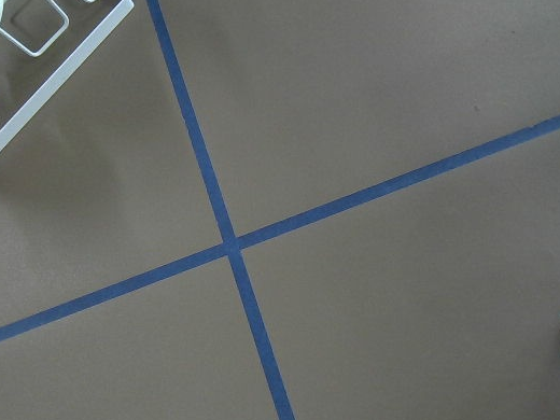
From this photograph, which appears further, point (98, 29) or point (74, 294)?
point (98, 29)

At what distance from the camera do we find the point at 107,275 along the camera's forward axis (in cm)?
37.4

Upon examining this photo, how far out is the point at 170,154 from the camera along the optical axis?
1.298 feet

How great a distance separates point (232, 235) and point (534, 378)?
223 mm

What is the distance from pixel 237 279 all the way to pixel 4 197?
0.669 feet

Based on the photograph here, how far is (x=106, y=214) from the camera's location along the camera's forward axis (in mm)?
389

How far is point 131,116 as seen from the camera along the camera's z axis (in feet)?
1.349

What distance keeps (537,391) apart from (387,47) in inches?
10.57

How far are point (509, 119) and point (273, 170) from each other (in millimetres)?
177

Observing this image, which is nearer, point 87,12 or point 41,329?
point 41,329

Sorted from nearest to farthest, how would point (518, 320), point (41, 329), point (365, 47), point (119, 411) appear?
1. point (518, 320)
2. point (119, 411)
3. point (41, 329)
4. point (365, 47)

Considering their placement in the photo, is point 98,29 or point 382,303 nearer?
point 382,303

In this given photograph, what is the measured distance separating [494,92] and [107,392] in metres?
0.353

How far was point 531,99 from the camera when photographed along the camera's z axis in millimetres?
362

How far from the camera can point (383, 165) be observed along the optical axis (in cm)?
36.5

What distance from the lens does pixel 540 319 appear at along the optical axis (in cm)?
31.8

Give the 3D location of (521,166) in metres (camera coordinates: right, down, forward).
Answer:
(0.171, -0.031, 0.349)

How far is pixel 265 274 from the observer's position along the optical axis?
356 millimetres

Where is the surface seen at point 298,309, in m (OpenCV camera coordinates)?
(0.013, 0.069, 0.345)

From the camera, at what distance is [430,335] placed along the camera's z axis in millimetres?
326

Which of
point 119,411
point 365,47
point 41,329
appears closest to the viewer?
point 119,411

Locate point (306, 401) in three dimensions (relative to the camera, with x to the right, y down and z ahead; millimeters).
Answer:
(17, 126, 326)

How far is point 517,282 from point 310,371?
0.492ft
